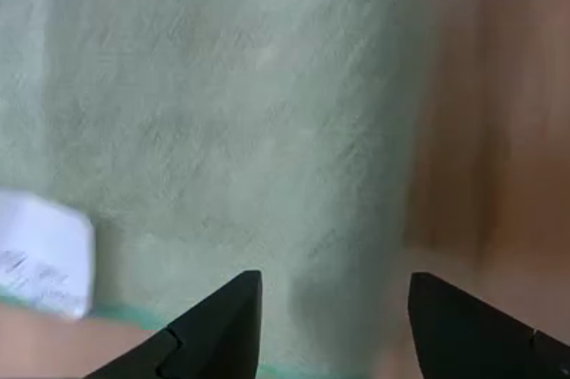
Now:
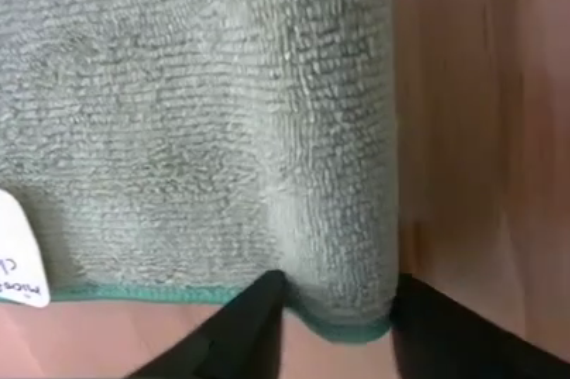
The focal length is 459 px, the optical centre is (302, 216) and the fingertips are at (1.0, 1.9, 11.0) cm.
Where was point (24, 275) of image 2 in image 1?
[69, 288]
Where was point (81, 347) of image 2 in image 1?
[85, 357]
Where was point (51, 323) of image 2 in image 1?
[68, 333]
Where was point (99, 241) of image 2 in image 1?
[145, 268]
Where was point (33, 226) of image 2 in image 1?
[92, 246]
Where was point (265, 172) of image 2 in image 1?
[294, 234]
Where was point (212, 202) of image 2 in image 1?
[246, 258]
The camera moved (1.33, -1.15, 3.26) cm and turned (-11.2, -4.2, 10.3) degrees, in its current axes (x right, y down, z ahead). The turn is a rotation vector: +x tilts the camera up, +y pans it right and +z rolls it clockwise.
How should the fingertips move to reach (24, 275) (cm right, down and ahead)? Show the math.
Match in image 1: (69, 288)
Lens distortion: small
Corrected for the turn = (69, 288) rotated by (11.2, 4.2, -10.3) degrees = (121, 233)
Disparity in x = 121 - 24 = 97 px
Pixels from centre = 121 - 302 = -181 px
Depth = (focal length * move right - pixels from centre * move ahead) / disparity = (459 * 1.33 - (-181) * 3.26) / 97 = (610.47 - (-590.06)) / 97 = 1200.53 / 97 = 12.4 cm
Right of the camera = (x - centre x) * depth / focal length = (24 - 302) * 12.4 / 459 = -7.5 cm
Down from the camera = (y - centre y) * depth / focal length = (275 - 216) * 12.4 / 459 = 1.6 cm
Offset = (right, down, depth) - fingertips = (-7.5, 1.6, 12.4) - (1.0, 1.9, 11.0) = (-8.5, -0.3, 1.4) cm
Would closing now pinch that exact spot? no
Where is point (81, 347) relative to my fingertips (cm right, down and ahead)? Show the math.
Match in image 1: (85, 357)
Lens distortion: small
Corrected for the turn = (85, 357) rotated by (11.2, 4.2, -10.3) degrees = (152, 292)
Disparity in x = 152 - 81 = 71 px
Pixels from centre = 152 - 302 = -150 px
Depth = (focal length * move right - pixels from centre * move ahead) / disparity = (459 * 1.33 - (-150) * 3.26) / 71 = (610.47 - (-489)) / 71 = 1099.47 / 71 = 15.5 cm
Right of the camera ≈ -7.6 cm
Down from the camera ≈ 4.5 cm
Offset = (right, down, depth) - fingertips = (-7.6, 4.5, 15.5) - (1.0, 1.9, 11.0) = (-8.6, 2.6, 4.5) cm
Would closing now pinch that exact spot? no
